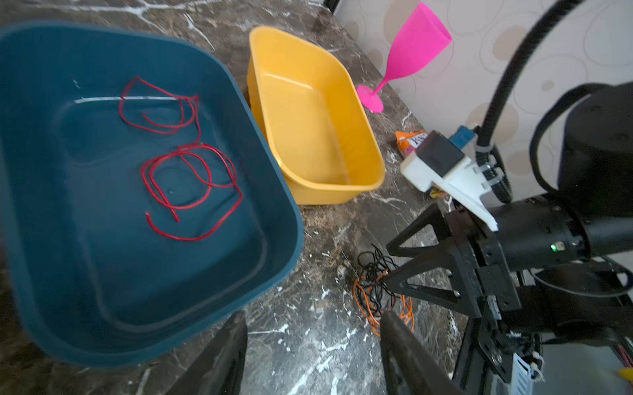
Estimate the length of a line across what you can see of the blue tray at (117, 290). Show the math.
Physical size ≈ 24.6 cm
Opposite edges: (151, 35), (151, 357)
Size in pixels = 357 − 35 = 322 px
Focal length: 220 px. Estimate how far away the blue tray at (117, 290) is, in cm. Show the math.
Depth = focal length × physical size / size in pixels = 220 × 24.6 / 322 = 16.8 cm
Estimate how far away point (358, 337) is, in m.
0.24
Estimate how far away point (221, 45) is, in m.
0.34
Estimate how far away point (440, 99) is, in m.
0.58
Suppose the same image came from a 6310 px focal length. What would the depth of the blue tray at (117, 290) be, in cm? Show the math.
Depth = focal length × physical size / size in pixels = 6310 × 24.6 / 322 = 482.1 cm
